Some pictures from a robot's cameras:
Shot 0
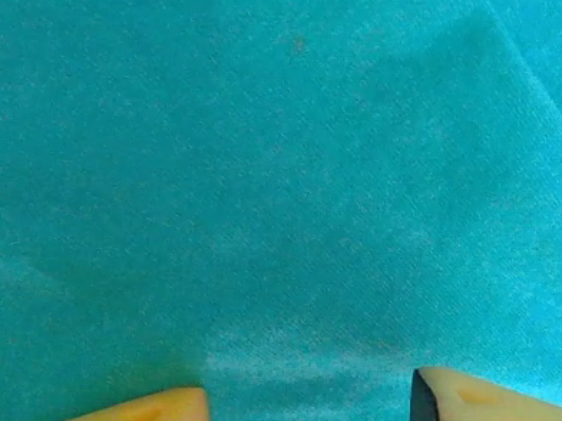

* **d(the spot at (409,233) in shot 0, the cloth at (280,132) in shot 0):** 28 mm
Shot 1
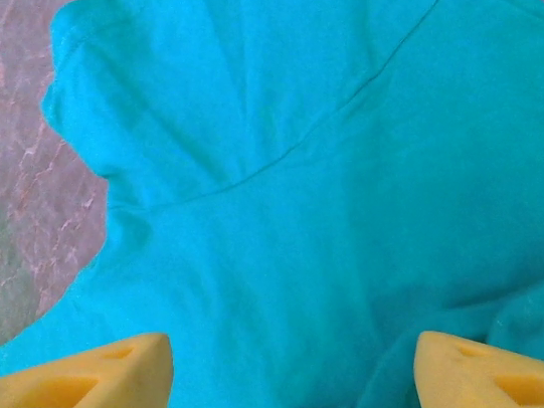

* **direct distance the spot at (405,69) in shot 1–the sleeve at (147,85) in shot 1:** 116 mm
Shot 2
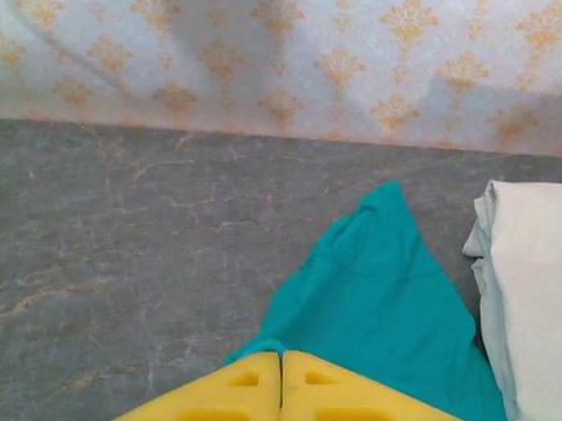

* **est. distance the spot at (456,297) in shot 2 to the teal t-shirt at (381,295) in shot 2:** 71 mm
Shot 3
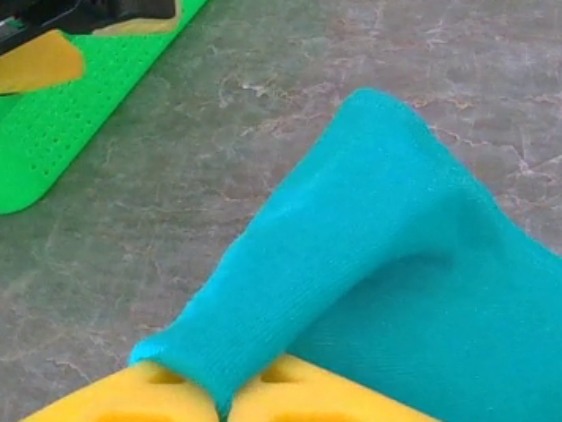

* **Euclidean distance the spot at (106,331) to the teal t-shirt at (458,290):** 248 mm
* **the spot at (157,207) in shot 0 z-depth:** 81 mm
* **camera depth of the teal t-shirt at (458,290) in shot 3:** 126 mm
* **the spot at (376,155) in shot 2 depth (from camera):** 626 mm
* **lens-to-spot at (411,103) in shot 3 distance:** 355 mm
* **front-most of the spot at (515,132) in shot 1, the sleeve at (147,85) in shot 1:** The spot at (515,132) in shot 1
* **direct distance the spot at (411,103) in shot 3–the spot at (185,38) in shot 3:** 186 mm
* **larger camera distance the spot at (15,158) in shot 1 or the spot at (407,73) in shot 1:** The spot at (15,158) in shot 1
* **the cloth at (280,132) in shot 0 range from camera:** 81 mm
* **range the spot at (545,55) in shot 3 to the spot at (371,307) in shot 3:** 285 mm
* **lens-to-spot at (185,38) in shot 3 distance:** 449 mm
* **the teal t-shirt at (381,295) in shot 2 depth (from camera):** 486 mm
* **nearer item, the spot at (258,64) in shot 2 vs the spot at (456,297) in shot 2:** The spot at (456,297) in shot 2
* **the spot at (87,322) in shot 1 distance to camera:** 239 mm
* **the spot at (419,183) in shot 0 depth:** 89 mm
